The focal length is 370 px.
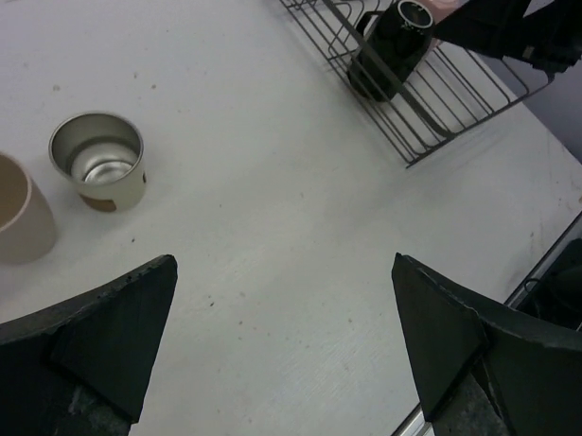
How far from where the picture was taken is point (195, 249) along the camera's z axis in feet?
1.33

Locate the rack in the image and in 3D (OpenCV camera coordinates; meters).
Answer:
(437, 130), at (0.167, -0.099, 0.413)

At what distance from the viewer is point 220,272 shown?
1.317 feet

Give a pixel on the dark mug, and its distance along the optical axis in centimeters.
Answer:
(390,47), 44.5 centimeters

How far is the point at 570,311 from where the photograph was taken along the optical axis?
1.499 ft

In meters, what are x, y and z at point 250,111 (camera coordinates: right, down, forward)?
(-0.054, -0.141, 0.489)

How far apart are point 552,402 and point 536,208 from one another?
589 mm

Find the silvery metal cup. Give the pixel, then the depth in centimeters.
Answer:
(98, 161), 40.6 centimeters

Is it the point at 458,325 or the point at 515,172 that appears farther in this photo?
the point at 515,172

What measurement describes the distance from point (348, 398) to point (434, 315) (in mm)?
317

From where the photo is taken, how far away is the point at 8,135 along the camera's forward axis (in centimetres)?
40.2

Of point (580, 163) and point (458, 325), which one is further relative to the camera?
point (580, 163)

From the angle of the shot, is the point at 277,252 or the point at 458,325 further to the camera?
the point at 277,252

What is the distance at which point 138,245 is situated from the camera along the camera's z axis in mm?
392

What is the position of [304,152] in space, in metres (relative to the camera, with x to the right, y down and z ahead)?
(0.018, -0.086, 0.484)

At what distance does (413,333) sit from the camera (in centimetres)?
13.0

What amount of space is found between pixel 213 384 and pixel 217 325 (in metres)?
0.06

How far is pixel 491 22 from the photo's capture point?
298mm

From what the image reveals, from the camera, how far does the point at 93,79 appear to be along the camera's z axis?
1.480 ft

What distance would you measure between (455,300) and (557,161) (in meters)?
0.65
